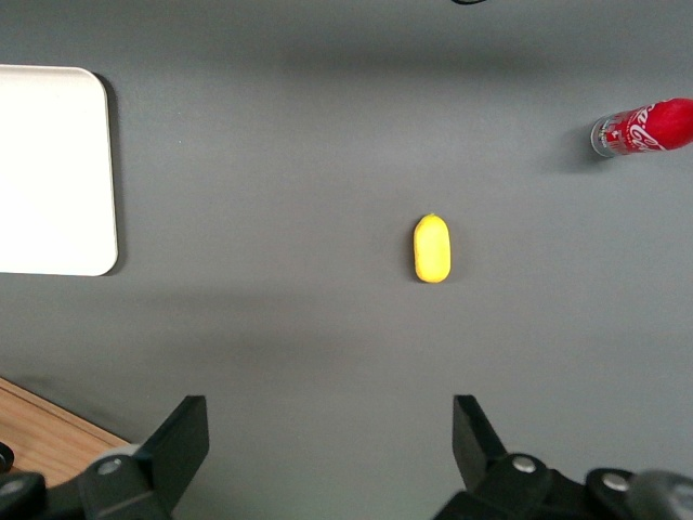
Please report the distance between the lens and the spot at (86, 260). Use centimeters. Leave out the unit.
56.7
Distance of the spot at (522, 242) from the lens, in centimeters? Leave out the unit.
55.7
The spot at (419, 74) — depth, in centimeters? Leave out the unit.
52.0
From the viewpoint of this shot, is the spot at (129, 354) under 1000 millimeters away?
Yes
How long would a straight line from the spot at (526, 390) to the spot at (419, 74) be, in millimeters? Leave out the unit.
458
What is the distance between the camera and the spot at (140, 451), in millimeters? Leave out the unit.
108
